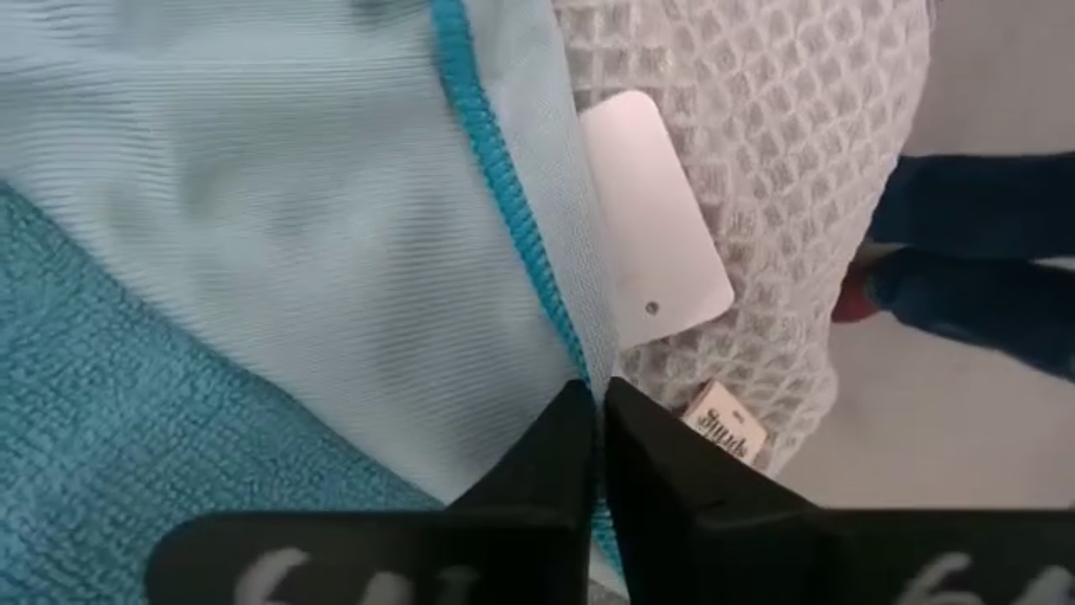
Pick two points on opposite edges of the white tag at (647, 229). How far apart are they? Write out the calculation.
Real size: about 5.2 cm
Edge pixels: (605, 102), (681, 331)
Size in the image = sqrt((681 - 605)^2 + (331 - 102)^2) = 241 px
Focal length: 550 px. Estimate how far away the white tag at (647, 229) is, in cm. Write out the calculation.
Distance = focal length * real size / size in the image = 550 * 5.2 / 241 = 11.9 cm
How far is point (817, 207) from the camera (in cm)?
12.6
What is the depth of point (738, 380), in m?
0.13
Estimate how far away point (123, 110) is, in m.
0.09
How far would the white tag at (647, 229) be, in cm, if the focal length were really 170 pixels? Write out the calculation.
Distance = focal length * real size / size in the image = 170 * 5.2 / 241 = 3.7 cm
